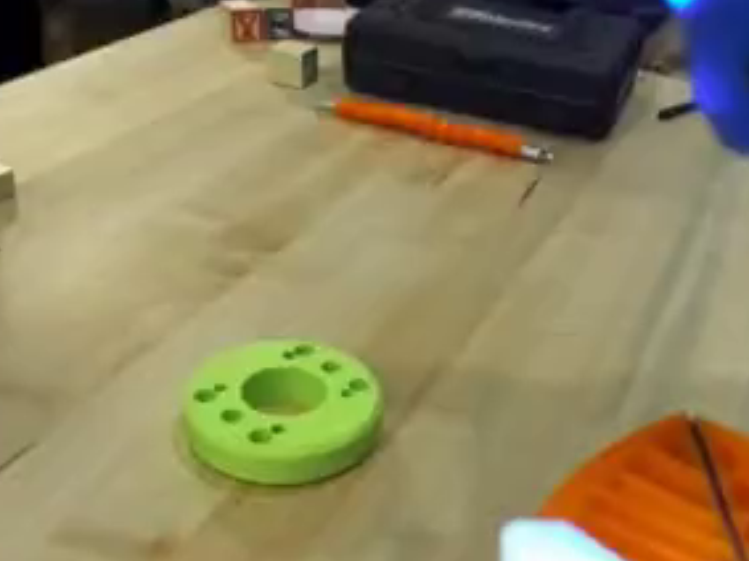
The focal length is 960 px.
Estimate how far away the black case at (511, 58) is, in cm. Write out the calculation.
Physical size ~ 23.1 cm
Endpoints: (350, 26), (630, 82)
Size in the image = sqrt((630 - 350)**2 + (82 - 26)**2) = 286 px
Distance from the camera = focal length * physical size / size in the image = 960 * 23.1 / 286 = 77.5 cm
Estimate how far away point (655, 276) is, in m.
0.600
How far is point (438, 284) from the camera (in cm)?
56.4
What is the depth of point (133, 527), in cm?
38.3
